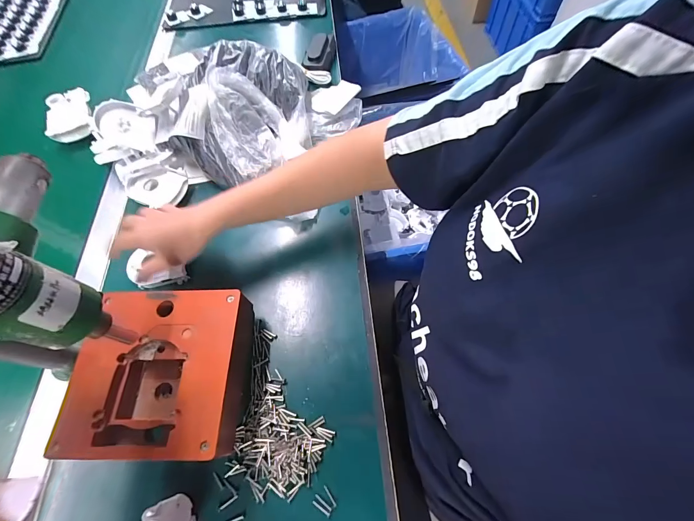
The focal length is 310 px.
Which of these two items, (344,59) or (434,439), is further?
(344,59)

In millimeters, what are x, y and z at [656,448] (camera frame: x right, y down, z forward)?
(139, 84, 139)

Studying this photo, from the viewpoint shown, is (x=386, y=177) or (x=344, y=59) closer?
(x=386, y=177)

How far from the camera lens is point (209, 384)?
29.3cm

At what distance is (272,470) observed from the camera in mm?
307

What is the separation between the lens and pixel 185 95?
1.478ft

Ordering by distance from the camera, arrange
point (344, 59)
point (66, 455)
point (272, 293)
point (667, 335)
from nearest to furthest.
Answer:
point (667, 335), point (66, 455), point (272, 293), point (344, 59)

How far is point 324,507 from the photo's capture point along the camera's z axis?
0.294m

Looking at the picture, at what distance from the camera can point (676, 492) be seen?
129 mm

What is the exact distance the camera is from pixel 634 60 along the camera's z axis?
0.522 ft

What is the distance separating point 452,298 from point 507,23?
1.688 m

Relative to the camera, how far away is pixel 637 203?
0.162m

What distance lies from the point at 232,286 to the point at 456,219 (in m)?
0.305

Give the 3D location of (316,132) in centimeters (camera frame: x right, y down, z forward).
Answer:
(-4.9, -20.5, 49.9)

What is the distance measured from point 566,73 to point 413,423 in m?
0.396

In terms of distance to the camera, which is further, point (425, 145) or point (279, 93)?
point (279, 93)

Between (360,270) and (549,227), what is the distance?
0.789ft

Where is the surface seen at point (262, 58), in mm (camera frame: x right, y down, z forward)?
(-127, -304, 470)

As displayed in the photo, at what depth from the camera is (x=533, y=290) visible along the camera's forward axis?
19.7 centimetres

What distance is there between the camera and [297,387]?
34.5 centimetres

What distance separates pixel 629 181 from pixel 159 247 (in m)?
0.392

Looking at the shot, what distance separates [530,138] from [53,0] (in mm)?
1088

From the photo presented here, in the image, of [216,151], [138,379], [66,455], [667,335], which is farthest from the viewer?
[216,151]
